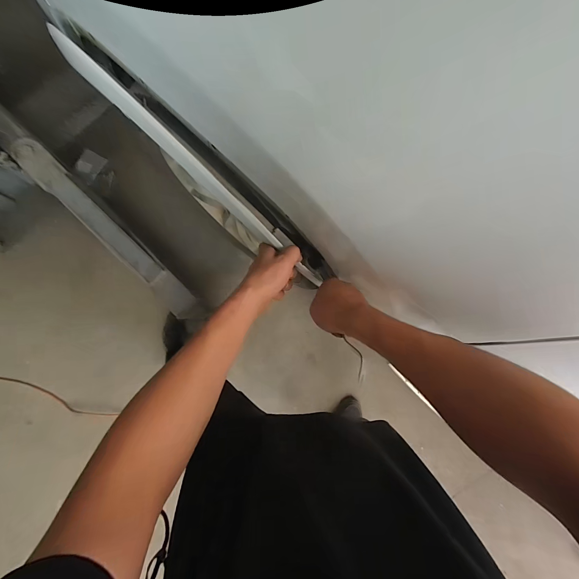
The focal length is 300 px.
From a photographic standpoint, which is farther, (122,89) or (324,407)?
(324,407)

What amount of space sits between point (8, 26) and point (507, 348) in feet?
7.824

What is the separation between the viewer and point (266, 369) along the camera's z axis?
1136mm

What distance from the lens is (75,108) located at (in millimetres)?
1238

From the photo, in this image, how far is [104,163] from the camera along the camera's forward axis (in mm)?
1201

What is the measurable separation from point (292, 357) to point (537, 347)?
0.754 m

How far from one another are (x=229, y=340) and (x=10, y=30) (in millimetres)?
1984

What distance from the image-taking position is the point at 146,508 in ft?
0.790

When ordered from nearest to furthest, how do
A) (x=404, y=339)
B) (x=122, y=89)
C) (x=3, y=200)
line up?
(x=404, y=339), (x=122, y=89), (x=3, y=200)

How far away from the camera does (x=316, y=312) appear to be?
398mm

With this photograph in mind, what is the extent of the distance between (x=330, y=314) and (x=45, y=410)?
130.0cm

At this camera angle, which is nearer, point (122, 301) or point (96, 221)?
point (96, 221)

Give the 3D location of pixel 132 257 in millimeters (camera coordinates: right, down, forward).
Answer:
(-536, -109, 1011)

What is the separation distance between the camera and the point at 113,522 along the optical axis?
21.6 centimetres

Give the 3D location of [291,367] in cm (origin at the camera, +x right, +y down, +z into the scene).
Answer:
(0.8, 30.7, 115.8)

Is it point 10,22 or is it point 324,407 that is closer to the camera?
point 324,407

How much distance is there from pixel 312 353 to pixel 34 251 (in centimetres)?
119.5

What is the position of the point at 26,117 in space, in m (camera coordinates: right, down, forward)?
(-1.007, -0.659, 1.131)

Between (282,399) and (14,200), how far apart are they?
1.269 m

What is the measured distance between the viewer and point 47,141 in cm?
110.1

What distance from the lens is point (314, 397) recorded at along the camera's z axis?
114.9cm

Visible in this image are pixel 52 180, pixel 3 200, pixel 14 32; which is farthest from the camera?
pixel 14 32

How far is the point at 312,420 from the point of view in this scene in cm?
49.3
